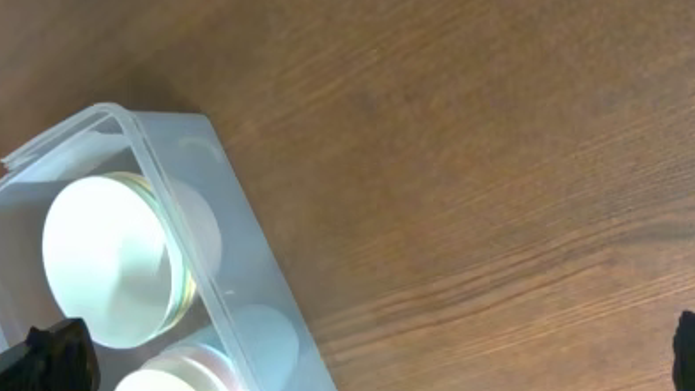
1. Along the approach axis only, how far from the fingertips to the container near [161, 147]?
Measured along the approach axis, the fingertips are short of the container near [161, 147] by 10.0in.
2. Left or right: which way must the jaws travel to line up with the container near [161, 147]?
With respect to the fingers, the container near [161, 147] is located on the left.
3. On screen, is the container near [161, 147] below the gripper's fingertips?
No.
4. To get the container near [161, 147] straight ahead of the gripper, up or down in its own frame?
In the gripper's frame, pointing straight at the container near [161, 147] requires the gripper to move down.
